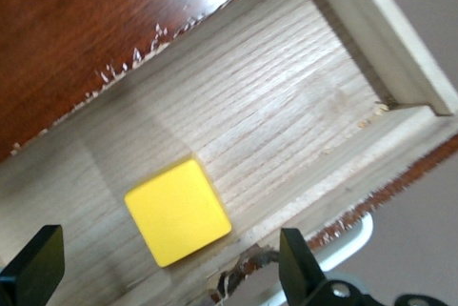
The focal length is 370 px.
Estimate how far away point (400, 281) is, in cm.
37.7
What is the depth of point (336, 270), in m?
0.380
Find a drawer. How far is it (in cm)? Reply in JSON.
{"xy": [309, 100], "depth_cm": 27.2}
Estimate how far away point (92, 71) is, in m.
0.184
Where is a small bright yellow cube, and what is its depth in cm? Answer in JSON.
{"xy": [176, 211], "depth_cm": 21.9}
